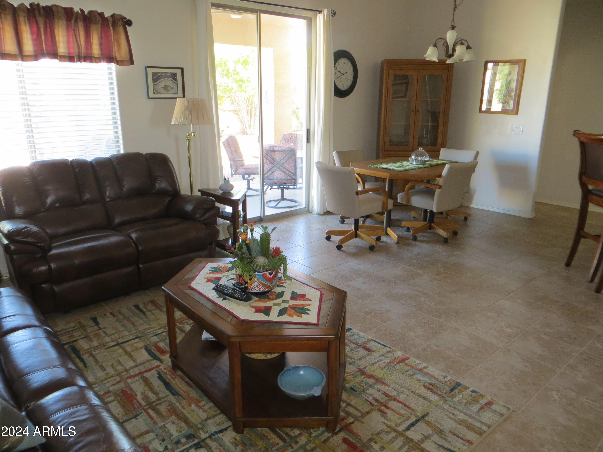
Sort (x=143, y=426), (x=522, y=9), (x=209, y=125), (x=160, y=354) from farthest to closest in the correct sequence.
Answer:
(x=522, y=9), (x=209, y=125), (x=160, y=354), (x=143, y=426)

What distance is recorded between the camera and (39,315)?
223 cm

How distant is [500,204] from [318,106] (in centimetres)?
280

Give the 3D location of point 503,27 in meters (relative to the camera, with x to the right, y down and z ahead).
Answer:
(2.52, -2.47, 5.51)

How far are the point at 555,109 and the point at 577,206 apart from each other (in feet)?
4.49

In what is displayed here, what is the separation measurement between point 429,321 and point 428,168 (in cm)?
227

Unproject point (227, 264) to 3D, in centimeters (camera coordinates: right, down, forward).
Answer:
(-44, 23, 262)

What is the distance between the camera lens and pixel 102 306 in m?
3.22

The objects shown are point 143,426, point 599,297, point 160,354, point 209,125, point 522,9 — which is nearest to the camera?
point 143,426

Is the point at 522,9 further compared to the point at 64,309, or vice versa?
the point at 522,9

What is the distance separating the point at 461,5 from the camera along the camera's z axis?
5852 mm

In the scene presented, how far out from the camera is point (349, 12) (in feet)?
18.6

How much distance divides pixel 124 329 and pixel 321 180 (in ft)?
8.35

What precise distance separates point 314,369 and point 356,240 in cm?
276

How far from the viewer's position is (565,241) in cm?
471

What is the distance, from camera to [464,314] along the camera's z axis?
313 centimetres

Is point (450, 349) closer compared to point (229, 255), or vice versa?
point (450, 349)

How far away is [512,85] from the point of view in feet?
18.2

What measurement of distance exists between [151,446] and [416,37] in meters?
6.30

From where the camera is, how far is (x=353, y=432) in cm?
201

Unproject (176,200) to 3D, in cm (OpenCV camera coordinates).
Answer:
(-111, -23, 392)

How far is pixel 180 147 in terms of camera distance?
4.50 metres

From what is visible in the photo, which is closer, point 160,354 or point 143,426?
point 143,426
